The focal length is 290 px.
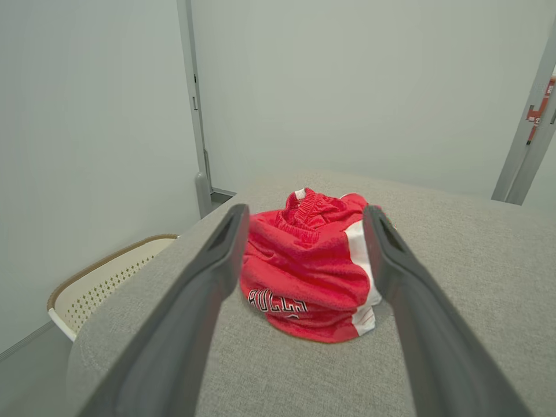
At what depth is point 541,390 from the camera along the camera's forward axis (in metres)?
0.203

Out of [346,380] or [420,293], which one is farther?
[346,380]

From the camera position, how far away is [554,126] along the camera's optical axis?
60.5cm

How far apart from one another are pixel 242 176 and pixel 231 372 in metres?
0.898

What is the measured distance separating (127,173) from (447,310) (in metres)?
0.748

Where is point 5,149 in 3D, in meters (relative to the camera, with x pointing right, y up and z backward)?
(-0.463, 0.100, -0.478)

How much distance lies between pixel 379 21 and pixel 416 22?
0.090 m

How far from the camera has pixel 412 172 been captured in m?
0.804

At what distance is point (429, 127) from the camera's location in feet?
2.394

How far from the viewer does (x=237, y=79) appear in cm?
91.6

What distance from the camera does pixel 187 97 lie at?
0.770 m

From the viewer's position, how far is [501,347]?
233 mm

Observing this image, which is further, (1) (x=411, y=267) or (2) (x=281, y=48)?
(2) (x=281, y=48)

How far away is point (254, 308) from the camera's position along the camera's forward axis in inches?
11.11

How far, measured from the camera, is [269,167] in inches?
39.93

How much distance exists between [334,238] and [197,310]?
18.7cm

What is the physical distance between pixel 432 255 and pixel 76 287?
0.744 meters

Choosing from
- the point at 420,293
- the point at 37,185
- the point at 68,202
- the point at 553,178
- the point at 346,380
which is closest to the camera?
the point at 420,293

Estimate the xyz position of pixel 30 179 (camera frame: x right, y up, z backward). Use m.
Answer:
(-0.456, 0.053, -0.524)

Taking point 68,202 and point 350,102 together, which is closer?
point 68,202

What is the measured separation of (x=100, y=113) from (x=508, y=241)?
0.757 metres

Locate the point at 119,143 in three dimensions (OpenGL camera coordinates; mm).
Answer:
(-359, 148, -647)

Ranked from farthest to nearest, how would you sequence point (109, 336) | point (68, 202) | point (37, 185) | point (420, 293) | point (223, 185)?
point (223, 185)
point (68, 202)
point (37, 185)
point (109, 336)
point (420, 293)
